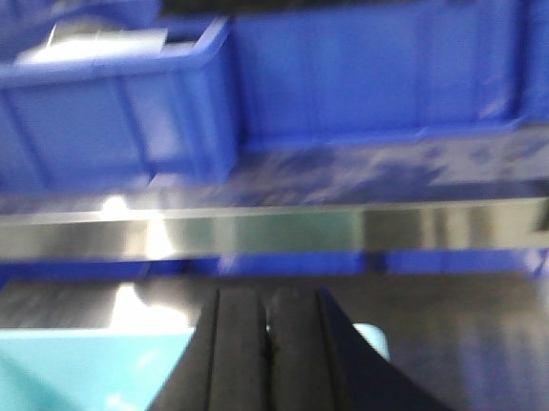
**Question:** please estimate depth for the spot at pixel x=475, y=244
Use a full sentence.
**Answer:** From where the picture was taken, the spot at pixel x=475, y=244 is about 19 inches away.

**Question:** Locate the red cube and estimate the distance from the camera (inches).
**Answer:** I don't see any red cube in this image.

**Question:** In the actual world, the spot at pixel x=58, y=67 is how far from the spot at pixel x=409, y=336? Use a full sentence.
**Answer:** The distance from the spot at pixel x=58, y=67 to the spot at pixel x=409, y=336 is 18 inches.

